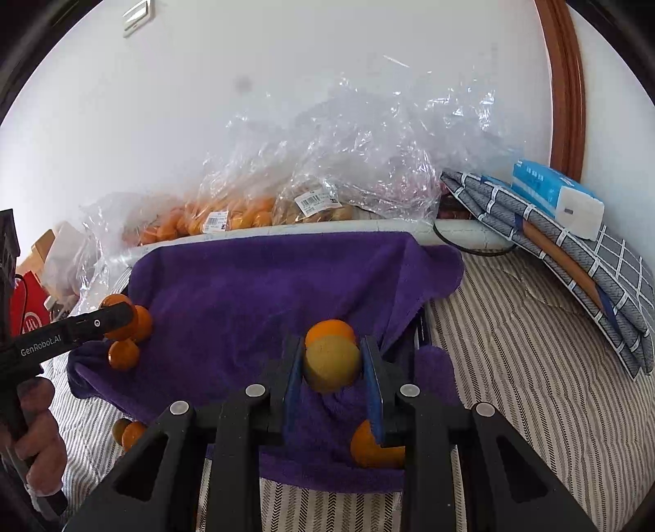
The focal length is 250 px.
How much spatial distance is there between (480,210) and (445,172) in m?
0.062

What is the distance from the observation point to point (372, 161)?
0.284m

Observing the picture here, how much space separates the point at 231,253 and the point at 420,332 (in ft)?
0.710

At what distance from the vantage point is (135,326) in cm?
16.9

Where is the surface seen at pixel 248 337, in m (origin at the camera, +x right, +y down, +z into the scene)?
(-0.067, 0.048, 0.192)

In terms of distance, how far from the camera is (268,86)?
12.09 inches

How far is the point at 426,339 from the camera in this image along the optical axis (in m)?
0.146

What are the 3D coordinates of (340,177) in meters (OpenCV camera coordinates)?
(0.010, -0.122, 0.290)

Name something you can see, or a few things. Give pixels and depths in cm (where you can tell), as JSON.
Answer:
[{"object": "yellowish round fruit", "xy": [330, 362], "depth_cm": 10.2}, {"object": "blue tissue pack", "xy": [557, 197]}, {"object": "orange", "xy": [330, 330]}, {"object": "striped cover", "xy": [512, 368], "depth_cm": 14.4}, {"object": "folded checked cloth", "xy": [573, 254]}]

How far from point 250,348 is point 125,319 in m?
0.113

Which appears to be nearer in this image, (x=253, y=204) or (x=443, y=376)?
(x=443, y=376)

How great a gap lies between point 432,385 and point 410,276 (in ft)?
0.300

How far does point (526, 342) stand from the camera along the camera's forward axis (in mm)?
157

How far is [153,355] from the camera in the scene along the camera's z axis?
0.189 metres

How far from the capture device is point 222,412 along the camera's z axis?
0.065 m

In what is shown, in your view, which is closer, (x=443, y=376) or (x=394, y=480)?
(x=394, y=480)

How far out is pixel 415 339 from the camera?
16.2 cm

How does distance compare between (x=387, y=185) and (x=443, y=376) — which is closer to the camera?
(x=443, y=376)
